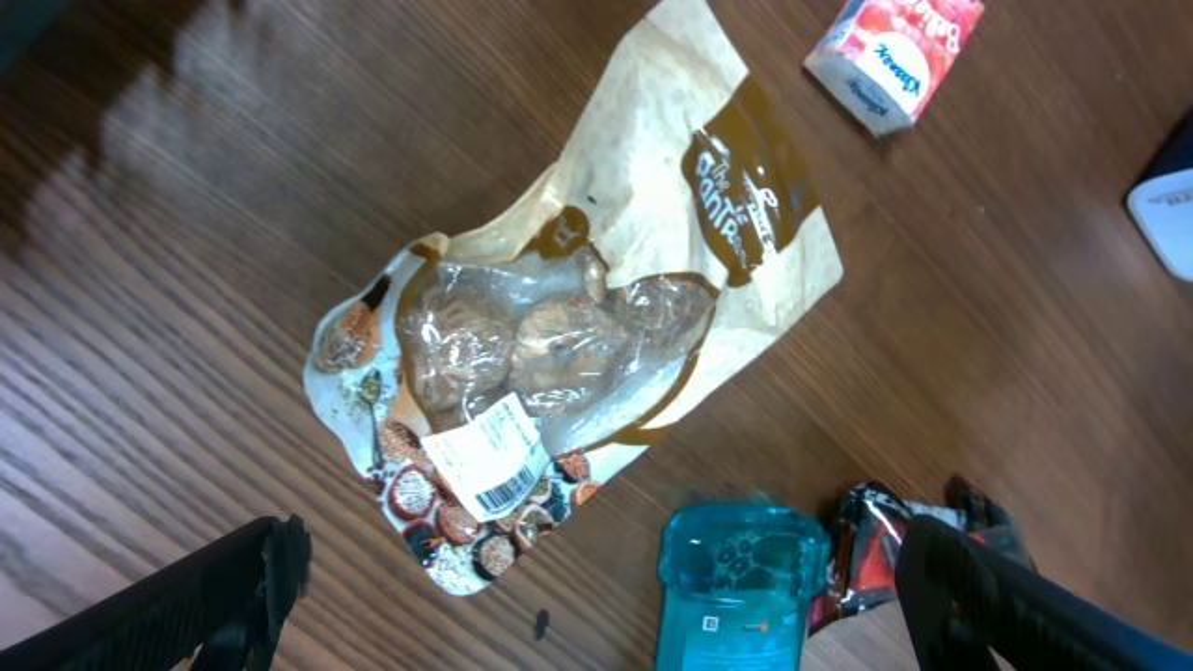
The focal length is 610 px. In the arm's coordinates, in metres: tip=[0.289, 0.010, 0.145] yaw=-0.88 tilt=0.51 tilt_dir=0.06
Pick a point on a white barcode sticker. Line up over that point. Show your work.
White barcode sticker: at (491, 459)
Going straight down, the gripper lands at: (483, 414)
Error right in the picture ≈ 0.004 m
Error up in the picture ≈ -0.017 m
Picture right, in the arm's axes = (cos(yaw), sin(yaw)) = (cos(-0.88), sin(-0.88)) = (0.637, -0.771)
Picture up, in the arm's axes = (-sin(yaw), cos(yaw)) = (0.771, 0.637)
Move = error right · picture right + error up · picture up = 0.004 · (0.637, -0.771) + (-0.017) · (0.771, 0.637) = (-0.011, -0.014) m
Goal = tip + move = (0.289, 0.010) + (-0.011, -0.014) = (0.278, -0.004) m
Distance to move = √((-0.011)² + (-0.014)²) = 0.018 m
Lined up before moving (within 0.02 m)? 0.018 < 0.02, so yes
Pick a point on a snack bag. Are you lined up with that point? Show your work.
Snack bag: at (545, 332)
Going straight down, the gripper lands at: (483, 414)
Error right in the picture ≈ 0.021 m
Error up in the picture ≈ 0.030 m
Picture right, in the arm's axes = (cos(yaw), sin(yaw)) = (cos(-0.88), sin(-0.88)) = (0.637, -0.771)
Picture up, in the arm's axes = (-sin(yaw), cos(yaw)) = (0.771, 0.637)
Move = error right · picture right + error up · picture up = 0.021 · (0.637, -0.771) + 0.030 · (0.771, 0.637) = (0.037, 0.003) m
Goal = tip + move = (0.289, 0.010) + (0.037, 0.003) = (0.326, 0.013) m
Distance to move = √(0.037² + 0.003²) = 0.037 m
Lined up (within 0.02 m)? 0.037 ≥ 0.02, so no
